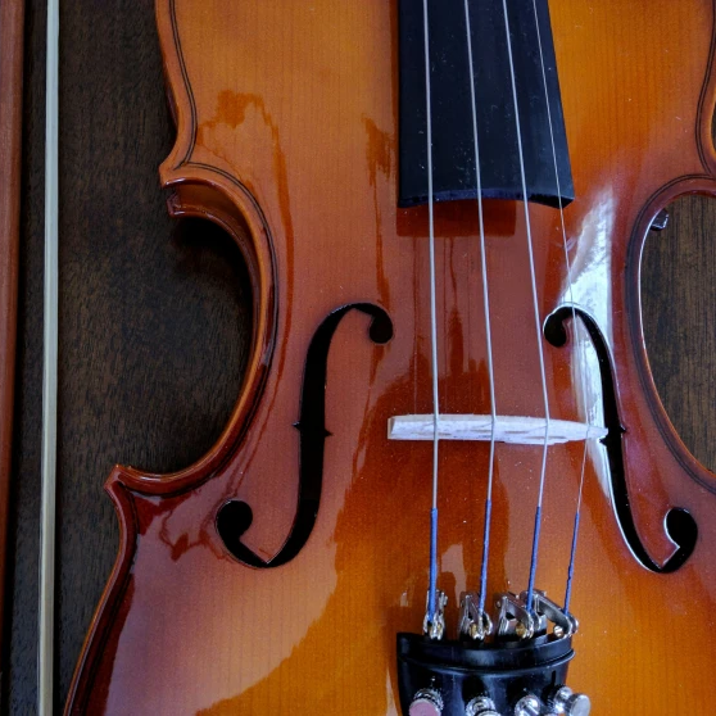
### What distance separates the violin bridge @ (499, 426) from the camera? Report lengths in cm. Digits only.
19.5

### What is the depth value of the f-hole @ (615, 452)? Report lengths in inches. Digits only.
8.1

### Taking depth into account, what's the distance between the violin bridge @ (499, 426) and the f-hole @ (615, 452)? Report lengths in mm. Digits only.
30

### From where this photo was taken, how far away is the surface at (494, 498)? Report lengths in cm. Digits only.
20.0

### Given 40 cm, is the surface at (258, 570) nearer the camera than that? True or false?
true

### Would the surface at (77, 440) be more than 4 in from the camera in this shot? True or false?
true

